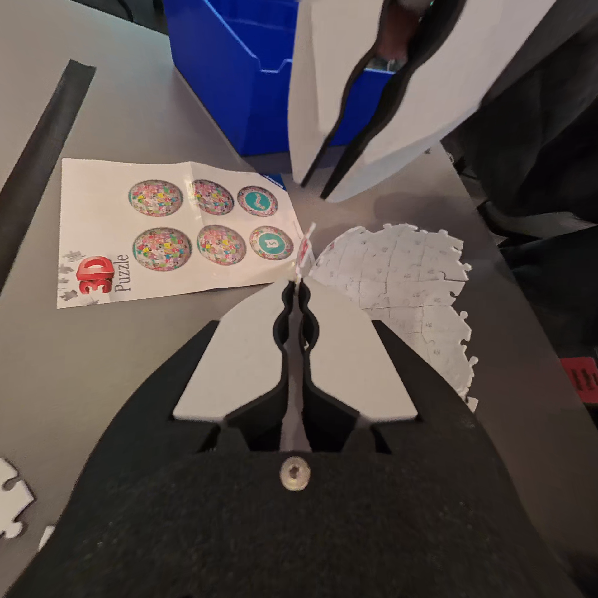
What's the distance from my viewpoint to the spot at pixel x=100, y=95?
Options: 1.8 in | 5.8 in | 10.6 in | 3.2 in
10.6 in
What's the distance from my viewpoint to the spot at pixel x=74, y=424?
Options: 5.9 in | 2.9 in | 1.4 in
5.9 in
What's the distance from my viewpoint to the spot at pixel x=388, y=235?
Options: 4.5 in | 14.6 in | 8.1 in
8.1 in
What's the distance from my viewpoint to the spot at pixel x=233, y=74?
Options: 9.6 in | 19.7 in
9.6 in
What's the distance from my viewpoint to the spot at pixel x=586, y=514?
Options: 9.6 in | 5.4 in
9.6 in
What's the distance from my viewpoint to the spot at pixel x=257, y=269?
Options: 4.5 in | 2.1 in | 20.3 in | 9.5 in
9.5 in
